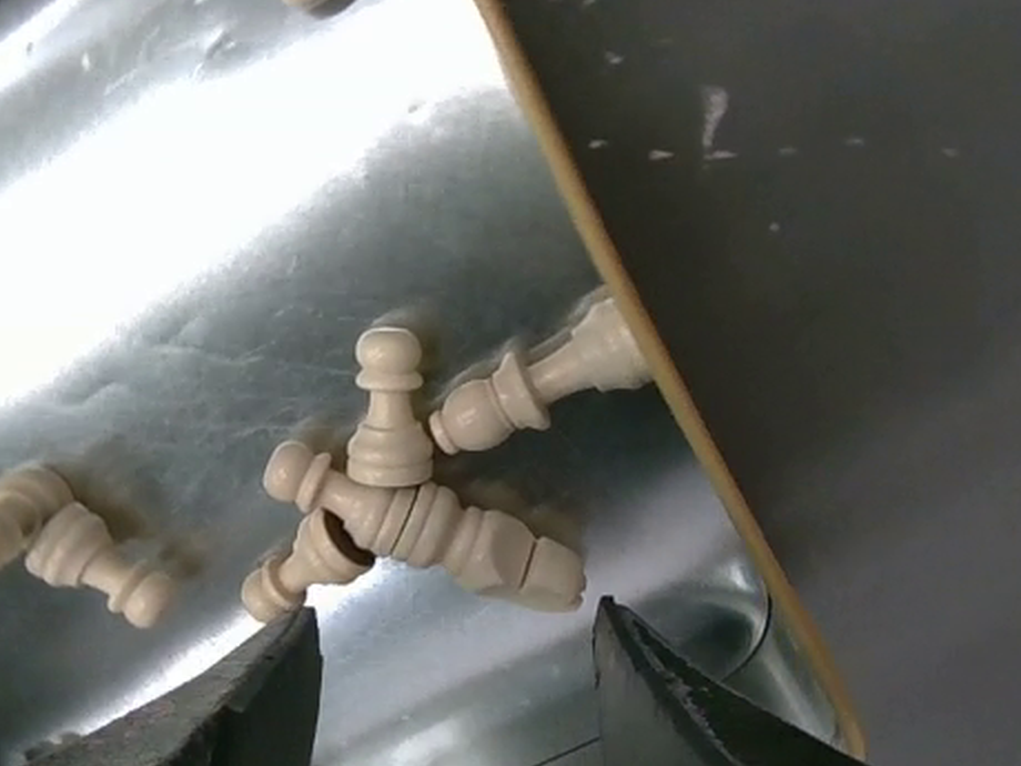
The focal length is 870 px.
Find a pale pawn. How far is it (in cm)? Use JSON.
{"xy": [72, 553], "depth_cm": 16.5}
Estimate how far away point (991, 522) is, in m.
0.18
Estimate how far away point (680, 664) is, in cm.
11.7
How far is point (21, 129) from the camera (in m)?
0.15
